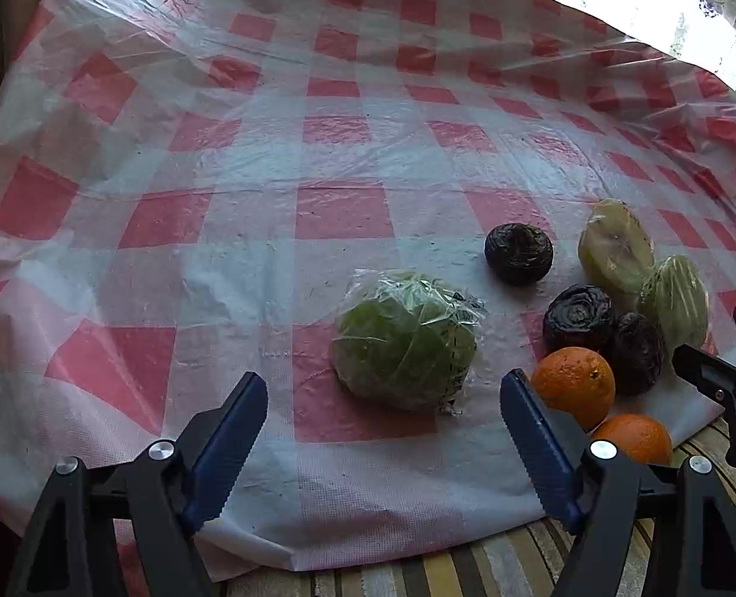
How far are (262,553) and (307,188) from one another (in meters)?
0.205

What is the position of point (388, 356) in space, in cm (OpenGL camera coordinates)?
(0.7, -2.1, -12.7)

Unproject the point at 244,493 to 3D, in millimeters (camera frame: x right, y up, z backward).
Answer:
(-45, -71, -113)

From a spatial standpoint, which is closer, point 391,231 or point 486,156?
point 391,231

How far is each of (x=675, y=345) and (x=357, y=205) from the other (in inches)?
8.25

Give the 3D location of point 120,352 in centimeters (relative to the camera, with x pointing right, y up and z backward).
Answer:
(-11.7, -2.6, -14.2)

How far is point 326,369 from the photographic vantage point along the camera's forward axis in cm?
15.2

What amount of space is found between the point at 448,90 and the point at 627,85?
36.6 cm

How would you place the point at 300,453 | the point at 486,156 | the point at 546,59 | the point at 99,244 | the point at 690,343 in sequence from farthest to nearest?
the point at 546,59 > the point at 486,156 > the point at 99,244 > the point at 690,343 > the point at 300,453

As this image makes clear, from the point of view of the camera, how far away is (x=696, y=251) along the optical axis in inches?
9.52

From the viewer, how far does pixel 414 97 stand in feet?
1.160

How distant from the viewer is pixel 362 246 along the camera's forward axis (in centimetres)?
19.8

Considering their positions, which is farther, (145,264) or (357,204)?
(357,204)

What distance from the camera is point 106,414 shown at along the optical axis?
0.348ft

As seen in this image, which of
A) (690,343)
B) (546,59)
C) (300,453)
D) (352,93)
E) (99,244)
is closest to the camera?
(300,453)

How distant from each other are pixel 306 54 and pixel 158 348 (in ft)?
1.295

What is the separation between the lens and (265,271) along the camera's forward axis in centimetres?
18.2

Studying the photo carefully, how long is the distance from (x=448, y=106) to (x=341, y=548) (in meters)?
0.391

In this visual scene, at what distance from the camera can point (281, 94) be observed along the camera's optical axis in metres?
0.329

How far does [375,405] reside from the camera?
143mm

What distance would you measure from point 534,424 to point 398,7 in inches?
22.47

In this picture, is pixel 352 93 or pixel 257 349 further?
pixel 352 93

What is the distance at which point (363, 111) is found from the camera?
314 millimetres
